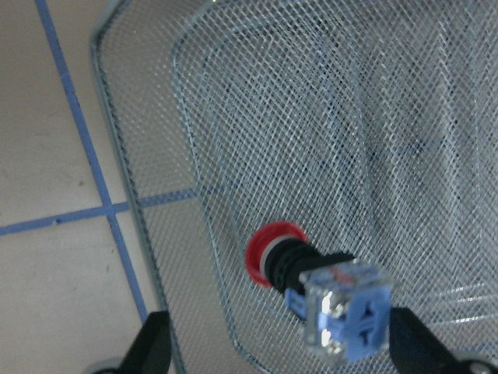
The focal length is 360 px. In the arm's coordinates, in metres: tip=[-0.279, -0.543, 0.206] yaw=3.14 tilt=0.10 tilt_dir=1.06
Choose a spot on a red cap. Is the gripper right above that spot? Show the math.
Red cap: at (274, 230)
Spot straight below the gripper: (274, 236)
Gap right in the image ~ 0.001 m
Gap up in the image ~ 0.002 m
Image right, in the arm's axes = (cos(yaw), sin(yaw)) = (cos(3.14), sin(3.14)) = (-1.000, 0.002)
Image up, in the arm's axes = (-sin(yaw), cos(yaw)) = (-0.002, -1.000)
Move = gap right * image right + gap up * image up = 0.001 * (-1.000, 0.002) + 0.002 * (-0.002, -1.000) = (-0.001, -0.002) m
Target = tip + move = (-0.279, -0.543) + (-0.001, -0.002) = (-0.280, -0.545) m
Distance to move = sqrt((-0.001)**2 + (-0.002)**2) = 0.002 m
Lined up (within 0.02 m)? 0.002 < 0.02, so yes
